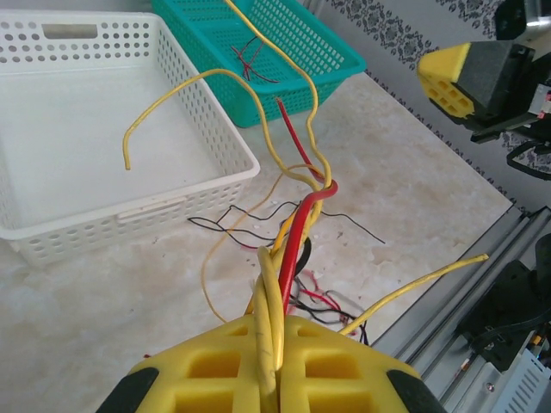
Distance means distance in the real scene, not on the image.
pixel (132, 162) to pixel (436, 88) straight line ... 14.2 inches
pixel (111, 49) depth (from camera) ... 20.3 inches
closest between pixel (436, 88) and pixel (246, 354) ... Pixel (246, 354)
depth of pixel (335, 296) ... 16.3 inches
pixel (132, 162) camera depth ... 17.4 inches
